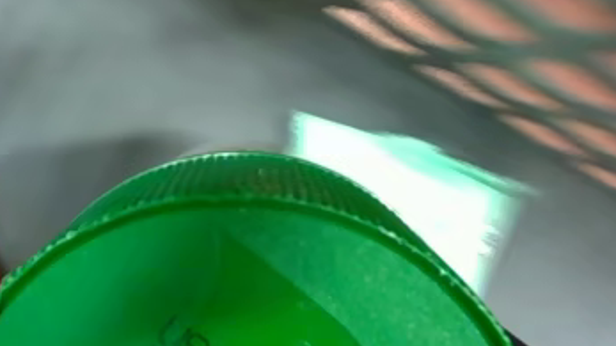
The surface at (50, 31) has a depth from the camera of 170 mm.
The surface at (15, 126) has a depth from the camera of 174 mm.
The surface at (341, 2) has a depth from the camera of 165 mm.
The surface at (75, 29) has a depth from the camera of 172 mm.
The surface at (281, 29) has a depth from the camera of 190 mm.
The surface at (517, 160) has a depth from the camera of 228 mm.
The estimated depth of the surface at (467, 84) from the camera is 187 mm.
